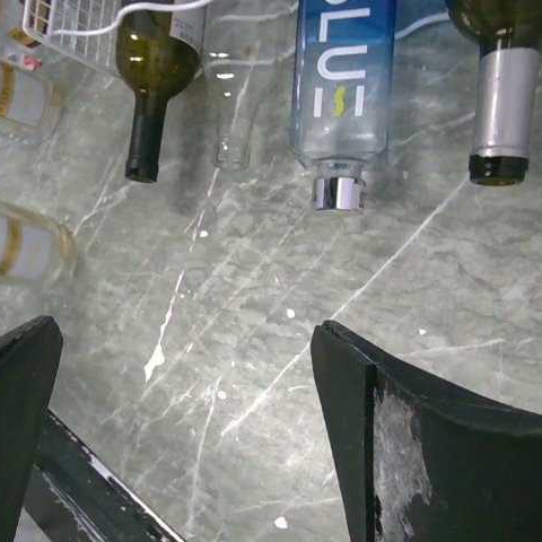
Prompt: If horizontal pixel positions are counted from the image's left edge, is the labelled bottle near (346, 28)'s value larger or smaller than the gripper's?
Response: larger

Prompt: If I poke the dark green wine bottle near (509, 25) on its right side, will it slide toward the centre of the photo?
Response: yes

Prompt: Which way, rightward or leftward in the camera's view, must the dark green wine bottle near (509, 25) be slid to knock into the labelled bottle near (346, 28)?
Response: leftward

